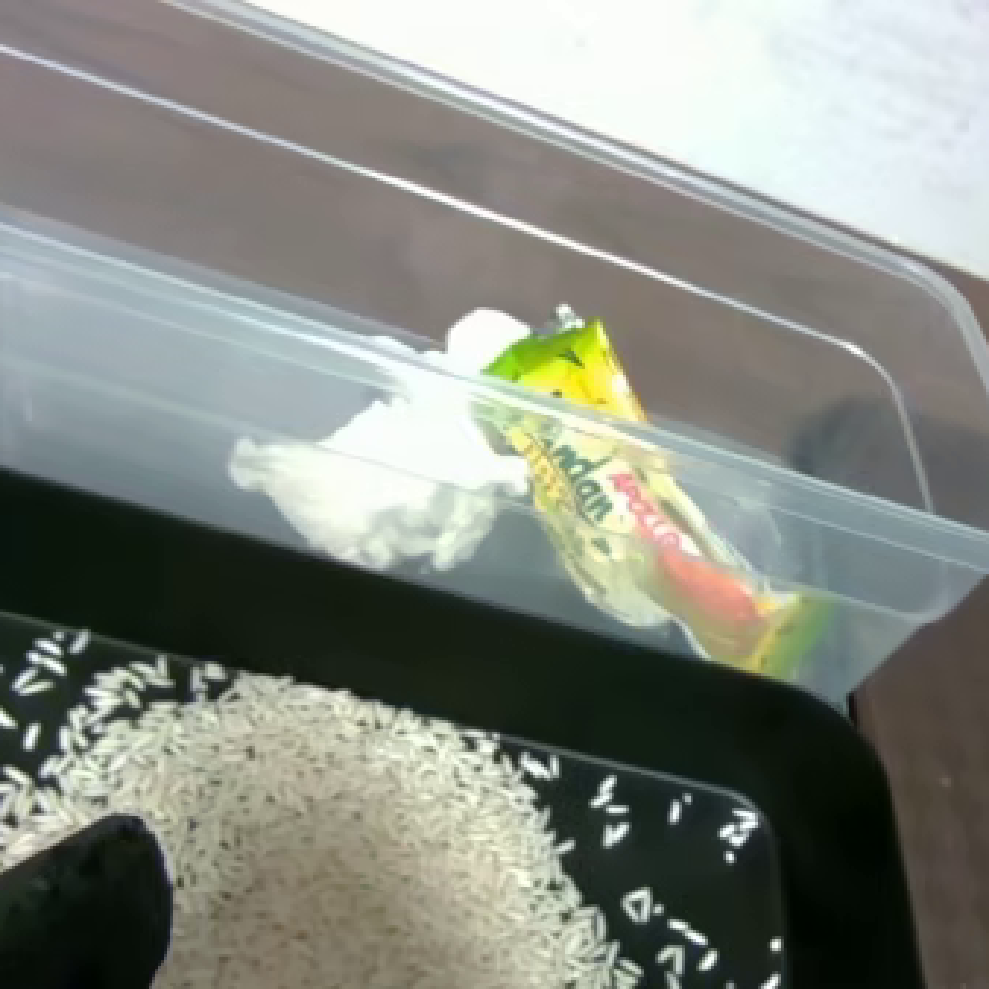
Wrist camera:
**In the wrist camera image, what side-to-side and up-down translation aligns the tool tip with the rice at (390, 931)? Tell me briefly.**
You'd go 4.6 centimetres left and 10.0 centimetres down.

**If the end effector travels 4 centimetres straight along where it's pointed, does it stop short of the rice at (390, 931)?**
Yes

